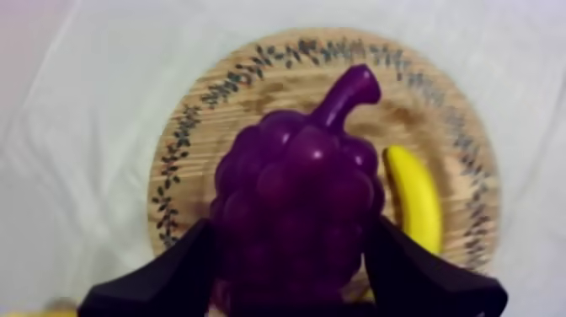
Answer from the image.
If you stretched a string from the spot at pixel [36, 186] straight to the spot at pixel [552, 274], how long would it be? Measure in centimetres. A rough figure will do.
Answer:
Approximately 61 centimetres.
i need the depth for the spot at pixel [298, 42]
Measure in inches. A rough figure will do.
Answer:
I'd estimate 11 inches.
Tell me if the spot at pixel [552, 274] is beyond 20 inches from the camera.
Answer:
no
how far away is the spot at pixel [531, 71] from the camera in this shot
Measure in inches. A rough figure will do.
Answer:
Depth: 10 inches.
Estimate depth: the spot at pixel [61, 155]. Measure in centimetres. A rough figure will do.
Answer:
Depth: 33 centimetres.
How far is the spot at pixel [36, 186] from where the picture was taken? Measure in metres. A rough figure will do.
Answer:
It's roughly 0.33 metres from the lens.
